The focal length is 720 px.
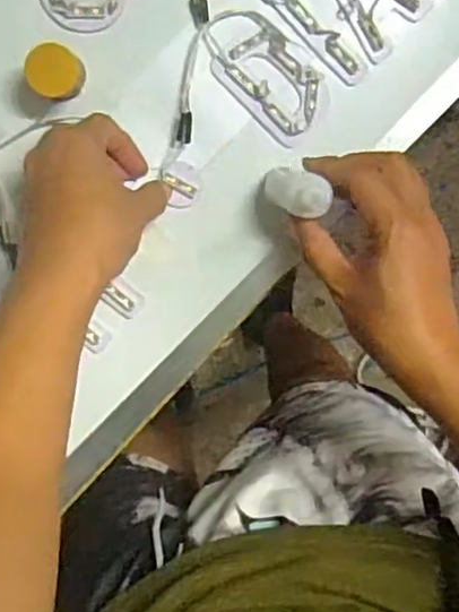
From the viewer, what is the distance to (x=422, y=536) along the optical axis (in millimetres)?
500

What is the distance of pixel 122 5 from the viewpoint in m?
0.47

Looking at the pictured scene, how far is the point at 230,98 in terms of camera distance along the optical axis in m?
0.49

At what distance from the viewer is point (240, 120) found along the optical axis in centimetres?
49.5

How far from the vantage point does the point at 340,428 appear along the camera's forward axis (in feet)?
2.08

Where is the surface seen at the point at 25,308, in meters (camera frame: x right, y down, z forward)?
(-0.098, 0.001, 0.347)

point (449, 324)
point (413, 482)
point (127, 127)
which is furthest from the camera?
point (413, 482)

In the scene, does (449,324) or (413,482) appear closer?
(449,324)

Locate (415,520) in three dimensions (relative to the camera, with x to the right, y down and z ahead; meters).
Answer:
(0.130, 0.150, 0.515)

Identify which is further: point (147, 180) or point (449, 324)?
point (147, 180)

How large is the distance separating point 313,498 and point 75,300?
27.2cm

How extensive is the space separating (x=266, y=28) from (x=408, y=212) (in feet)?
0.54

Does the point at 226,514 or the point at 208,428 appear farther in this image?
the point at 208,428

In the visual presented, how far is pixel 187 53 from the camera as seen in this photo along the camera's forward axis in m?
0.48

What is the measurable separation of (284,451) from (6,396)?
12.43 inches

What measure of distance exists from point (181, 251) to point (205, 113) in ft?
0.32

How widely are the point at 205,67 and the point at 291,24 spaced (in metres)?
0.07

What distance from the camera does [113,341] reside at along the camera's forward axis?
0.52 metres

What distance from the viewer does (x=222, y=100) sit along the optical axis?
0.49 meters

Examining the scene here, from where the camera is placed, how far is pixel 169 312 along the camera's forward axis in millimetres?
518

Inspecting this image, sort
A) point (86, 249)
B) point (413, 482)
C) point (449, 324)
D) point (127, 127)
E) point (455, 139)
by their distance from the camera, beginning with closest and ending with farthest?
point (86, 249), point (449, 324), point (127, 127), point (413, 482), point (455, 139)

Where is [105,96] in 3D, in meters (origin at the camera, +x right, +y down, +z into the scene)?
(-0.085, -0.144, 0.486)

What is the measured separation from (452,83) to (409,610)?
35.1 centimetres
